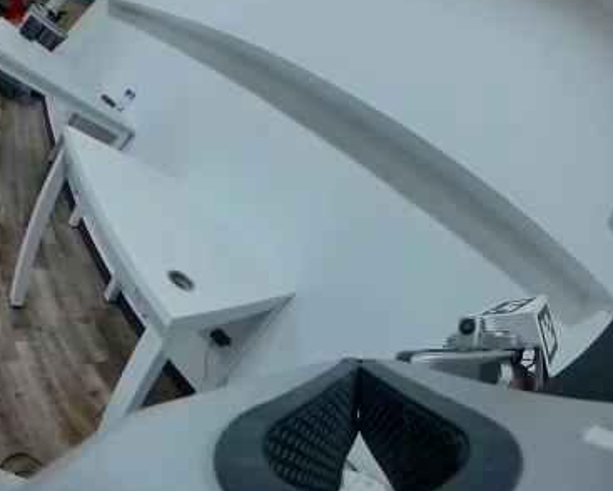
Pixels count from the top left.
### In this picture, how far from the camera is the table at 141,241?
A: 2.27 m B: 0.51 m C: 1.08 m D: 4.77 m
B: 0.51 m

### From this vantage point, how far off is the spot at 206,186?
A: 2.48 m B: 1.13 m
B: 1.13 m

### Could you figure out which of the spot at 411,37 and the spot at 488,122 is farther away?
A: the spot at 411,37 B: the spot at 488,122
A: the spot at 411,37

